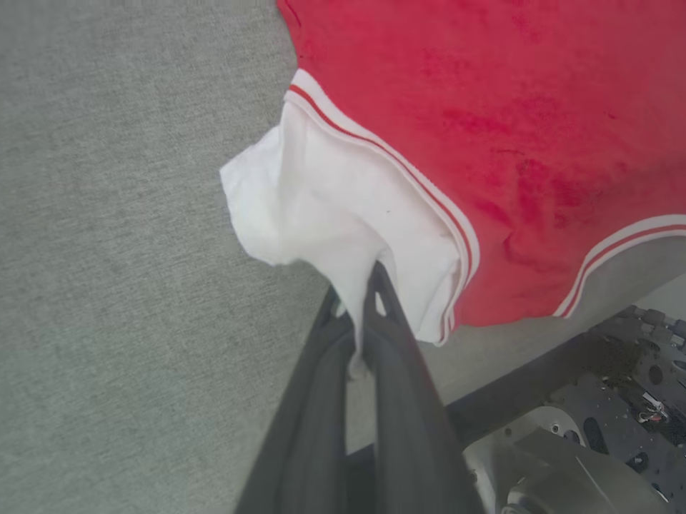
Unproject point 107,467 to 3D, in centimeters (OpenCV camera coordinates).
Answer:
(-10.2, 9.1, 15.6)

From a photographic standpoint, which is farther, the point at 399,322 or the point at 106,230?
the point at 106,230

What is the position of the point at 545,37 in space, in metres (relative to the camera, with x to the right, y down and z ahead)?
(0.119, -0.130, 0.189)

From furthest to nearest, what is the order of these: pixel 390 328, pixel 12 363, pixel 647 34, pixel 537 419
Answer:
pixel 537 419, pixel 647 34, pixel 12 363, pixel 390 328

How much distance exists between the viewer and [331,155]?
15.9 centimetres

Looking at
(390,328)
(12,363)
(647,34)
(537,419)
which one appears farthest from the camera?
(537,419)

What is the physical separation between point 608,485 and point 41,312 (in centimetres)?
41.5

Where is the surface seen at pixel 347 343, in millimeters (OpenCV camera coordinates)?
(1, 19, 76)

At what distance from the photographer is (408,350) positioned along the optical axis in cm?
7.1

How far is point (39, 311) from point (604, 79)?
0.32 meters

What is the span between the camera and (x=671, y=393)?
37.6 centimetres

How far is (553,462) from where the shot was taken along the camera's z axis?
1.063 ft

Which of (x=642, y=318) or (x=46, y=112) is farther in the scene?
(x=642, y=318)

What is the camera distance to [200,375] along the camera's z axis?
16.3 cm

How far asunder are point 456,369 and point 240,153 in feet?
0.51

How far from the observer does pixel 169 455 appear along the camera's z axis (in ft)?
0.53

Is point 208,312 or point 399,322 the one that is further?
point 208,312

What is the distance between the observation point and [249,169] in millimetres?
155

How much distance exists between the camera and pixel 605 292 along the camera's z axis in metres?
0.21

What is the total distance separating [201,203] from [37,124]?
0.08m

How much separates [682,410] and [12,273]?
2.013ft

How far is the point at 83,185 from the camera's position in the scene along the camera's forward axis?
15.7 cm

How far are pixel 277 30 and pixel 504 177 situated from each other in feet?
0.46
